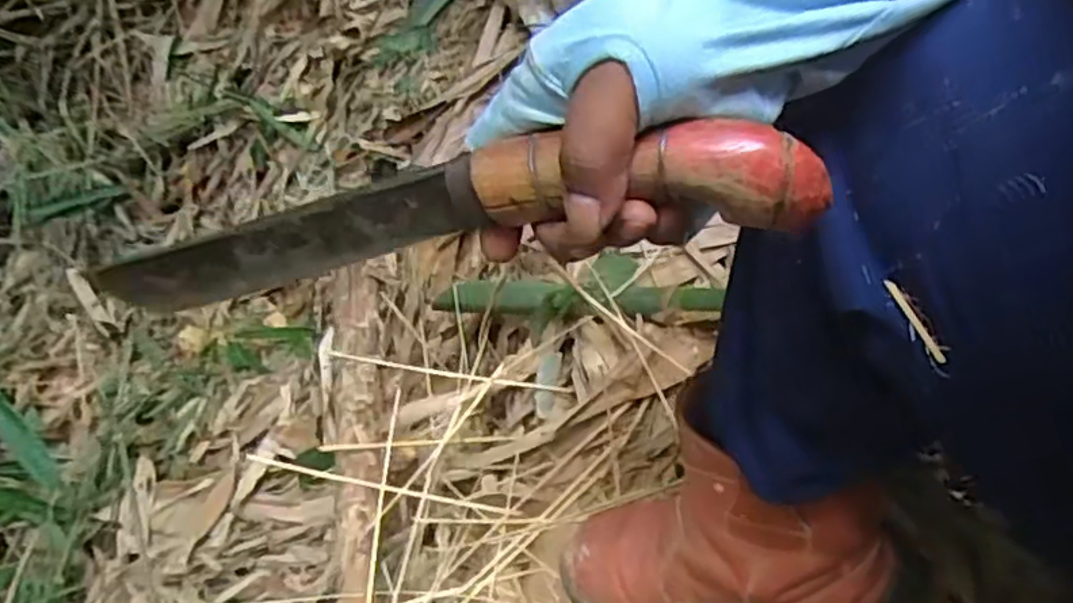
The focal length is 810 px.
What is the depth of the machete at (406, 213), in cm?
34.3
